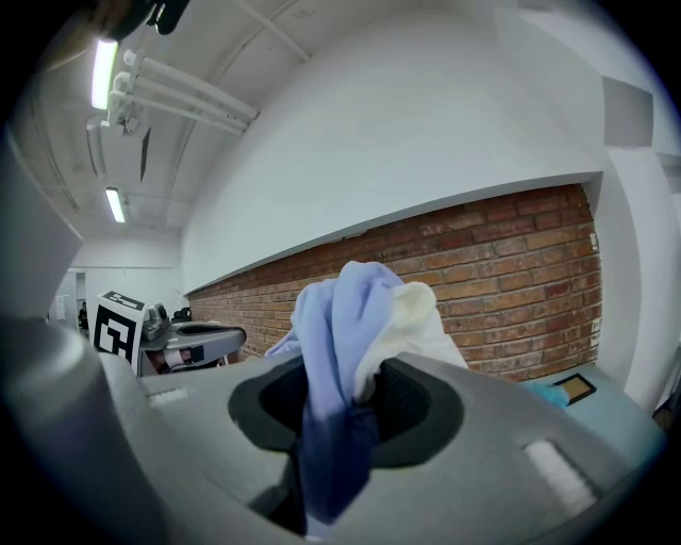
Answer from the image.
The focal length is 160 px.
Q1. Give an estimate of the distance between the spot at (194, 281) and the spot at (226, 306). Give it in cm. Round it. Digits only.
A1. 95

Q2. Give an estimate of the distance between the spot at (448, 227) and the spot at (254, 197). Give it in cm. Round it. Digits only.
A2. 102

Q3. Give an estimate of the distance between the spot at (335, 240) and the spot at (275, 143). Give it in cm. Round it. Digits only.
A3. 71

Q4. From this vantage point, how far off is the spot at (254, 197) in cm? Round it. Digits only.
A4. 86

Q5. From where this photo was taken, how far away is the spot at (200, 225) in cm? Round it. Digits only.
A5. 161

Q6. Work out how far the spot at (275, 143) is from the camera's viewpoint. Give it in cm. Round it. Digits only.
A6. 77

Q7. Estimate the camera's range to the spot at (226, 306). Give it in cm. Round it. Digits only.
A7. 150

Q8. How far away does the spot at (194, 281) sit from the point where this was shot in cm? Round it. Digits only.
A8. 182

